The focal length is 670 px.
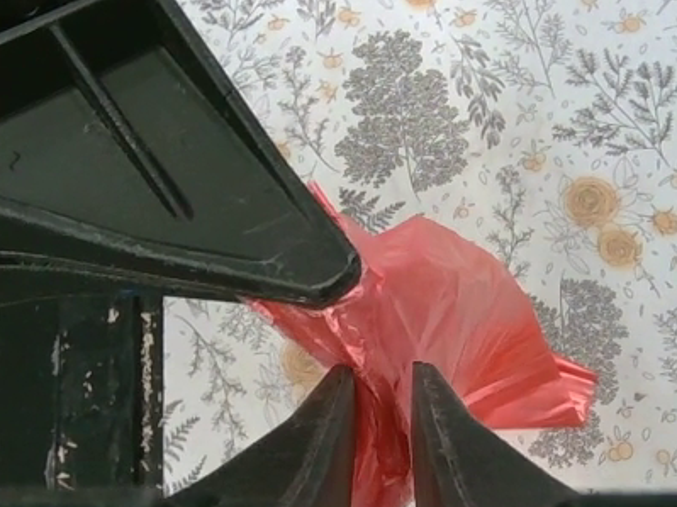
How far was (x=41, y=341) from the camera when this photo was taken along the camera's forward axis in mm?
550

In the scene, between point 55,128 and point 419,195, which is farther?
point 419,195

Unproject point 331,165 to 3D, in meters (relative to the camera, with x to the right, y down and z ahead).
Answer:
(-0.005, -0.070, 0.542)

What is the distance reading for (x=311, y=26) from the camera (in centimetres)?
59.5

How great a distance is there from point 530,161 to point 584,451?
8.54 inches

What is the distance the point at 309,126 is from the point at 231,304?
0.16 meters

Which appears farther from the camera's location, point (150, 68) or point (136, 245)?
point (150, 68)

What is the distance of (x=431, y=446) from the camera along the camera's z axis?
0.315 ft

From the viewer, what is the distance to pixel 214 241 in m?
0.13

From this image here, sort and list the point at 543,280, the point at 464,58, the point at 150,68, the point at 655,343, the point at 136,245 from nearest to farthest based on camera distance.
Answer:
1. the point at 136,245
2. the point at 150,68
3. the point at 655,343
4. the point at 543,280
5. the point at 464,58

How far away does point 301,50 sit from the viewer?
0.59 metres

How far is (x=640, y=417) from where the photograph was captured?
422 millimetres

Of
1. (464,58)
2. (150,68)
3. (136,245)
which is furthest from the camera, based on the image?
(464,58)

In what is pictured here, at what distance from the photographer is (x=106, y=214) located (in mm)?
137

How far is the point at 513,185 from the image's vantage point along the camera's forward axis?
0.50 metres

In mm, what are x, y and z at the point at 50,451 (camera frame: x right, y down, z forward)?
(-219, 152, 515)

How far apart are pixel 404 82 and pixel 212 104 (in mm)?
427

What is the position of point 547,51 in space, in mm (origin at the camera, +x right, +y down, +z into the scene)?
(168, -162, 532)

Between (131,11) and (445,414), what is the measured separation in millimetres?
107

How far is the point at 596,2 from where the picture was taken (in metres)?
0.54

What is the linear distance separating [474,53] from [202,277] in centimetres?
46.8

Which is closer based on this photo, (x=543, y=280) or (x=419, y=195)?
(x=543, y=280)

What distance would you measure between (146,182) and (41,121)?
2.9 cm
